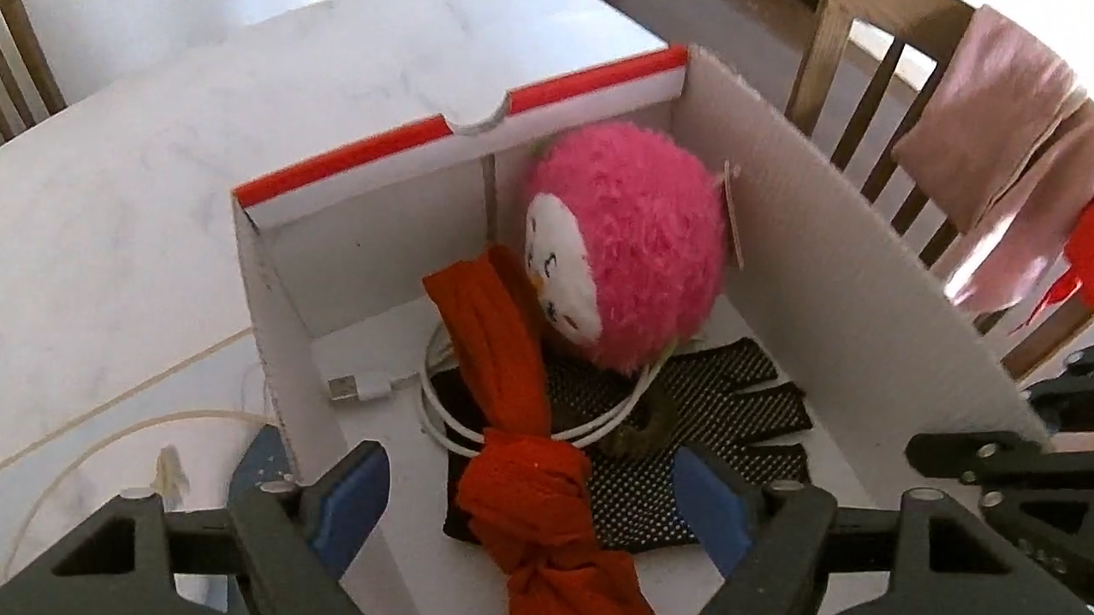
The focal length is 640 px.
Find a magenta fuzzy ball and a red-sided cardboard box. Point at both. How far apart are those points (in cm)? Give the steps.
Magenta fuzzy ball: at (646, 202), depth ≈ 22.3 cm
Red-sided cardboard box: at (341, 234), depth ≈ 25.5 cm
Gap across the image ≈ 11.9 cm
Depth gap = 25.5 − 22.3 = 3.2 cm
Distance = √(gap across the image² + depth gap²) = √(11.9² + 3.2²) = 12.3 cm
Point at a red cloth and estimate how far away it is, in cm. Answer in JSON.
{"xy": [522, 488], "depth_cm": 21.1}
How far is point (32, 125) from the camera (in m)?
0.849
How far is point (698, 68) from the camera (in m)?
0.268
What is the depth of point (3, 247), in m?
0.337
